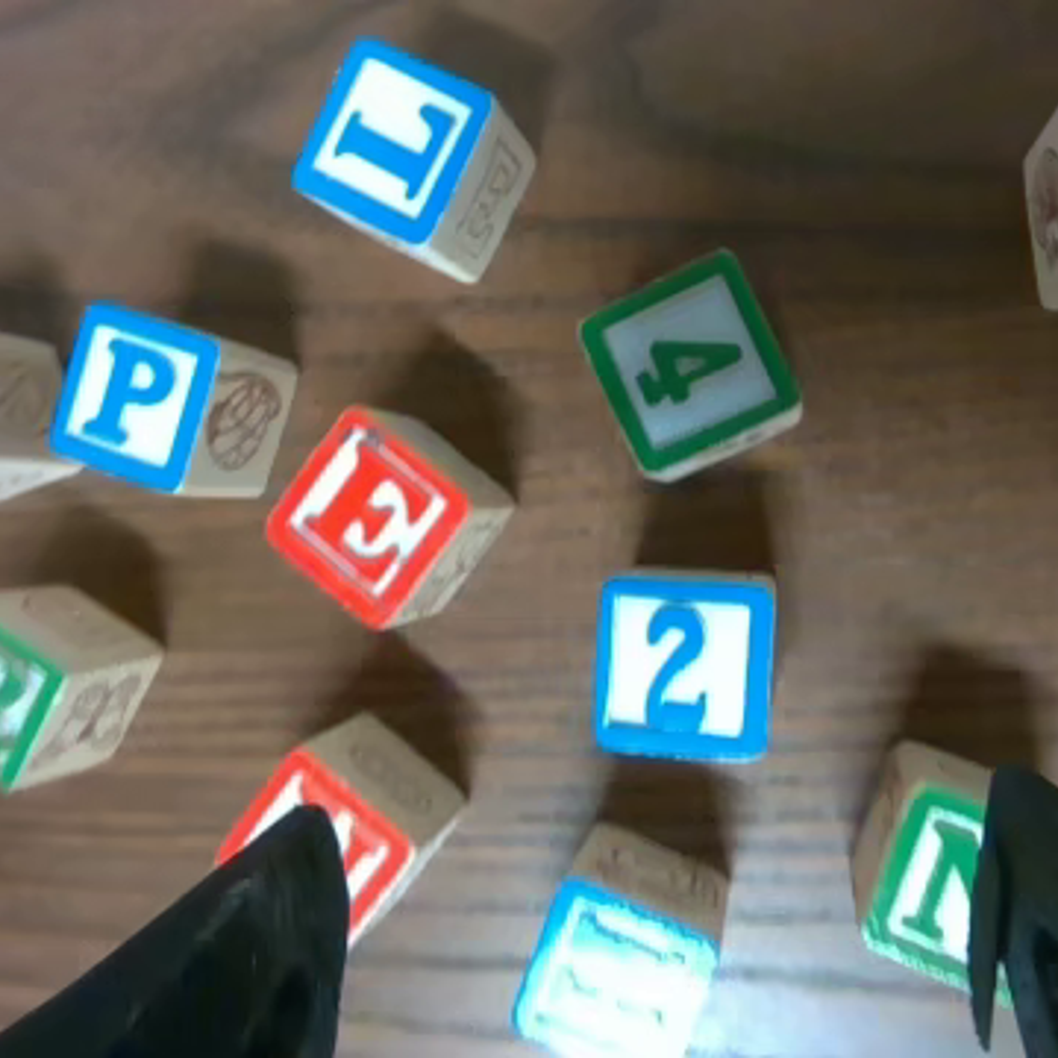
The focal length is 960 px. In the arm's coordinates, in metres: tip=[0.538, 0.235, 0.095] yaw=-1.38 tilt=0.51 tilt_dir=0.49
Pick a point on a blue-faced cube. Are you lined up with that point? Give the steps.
Blue-faced cube: at (686, 621)
Going straight down, the gripper lands at: (699, 752)
Error right in the picture ≈ -0.003 m
Error up in the picture ≈ 0.022 m
Picture right, in the arm's axes = (cos(yaw), sin(yaw)) = (cos(-1.38), sin(-1.38)) = (0.190, -0.982)
Picture up, in the arm's axes = (-sin(yaw), cos(yaw)) = (0.982, 0.190)
Move = error right × picture right + error up × picture up = -0.003 × (0.190, -0.982) + 0.022 × (0.982, 0.190) = (0.021, 0.007) m
New position = tip + move = (0.538, 0.235) + (0.021, 0.007) = (0.559, 0.242) m
Distance to move = √(0.021² + 0.007²) = 0.022 m
Lined up (within 0.02 m)? 0.022 ≥ 0.02, so no
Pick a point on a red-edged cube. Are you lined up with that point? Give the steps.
Red-edged cube: at (392, 512)
Going straight down, the gripper lands at: (699, 752)
Error right in the picture ≈ -0.055 m
Error up in the picture ≈ 0.040 m
Picture right, in the arm's axes = (cos(yaw), sin(yaw)) = (cos(-1.38), sin(-1.38)) = (0.190, -0.982)
Picture up, in the arm's axes = (-sin(yaw), cos(yaw)) = (0.982, 0.190)
Move = error right × picture right + error up × picture up = -0.055 × (0.190, -0.982) + 0.040 × (0.982, 0.190) = (0.029, 0.062) m
New position = tip + move = (0.538, 0.235) + (0.029, 0.062) = (0.567, 0.297) m
Distance to move = √(0.029² + 0.062²) = 0.068 m
Lined up (within 0.02 m)? 0.068 ≥ 0.02, so no
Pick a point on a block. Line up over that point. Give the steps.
Block: at (418, 151)
Going straight down, the gripper lands at: (699, 752)
Error right in the picture ≈ -0.050 m
Error up in the picture ≈ 0.104 m
Picture right, in the arm's axes = (cos(yaw), sin(yaw)) = (cos(-1.38), sin(-1.38)) = (0.190, -0.982)
Picture up, in the arm's axes = (-sin(yaw), cos(yaw)) = (0.982, 0.190)
Move = error right × picture right + error up × picture up = -0.050 × (0.190, -0.982) + 0.104 × (0.982, 0.190) = (0.093, 0.069) m
New position = tip + move = (0.538, 0.235) + (0.093, 0.069) = (0.631, 0.304) m
Distance to move = √(0.093² + 0.069²) = 0.116 m
Already lined up (within 0.02 m)? 0.116 ≥ 0.02, so no
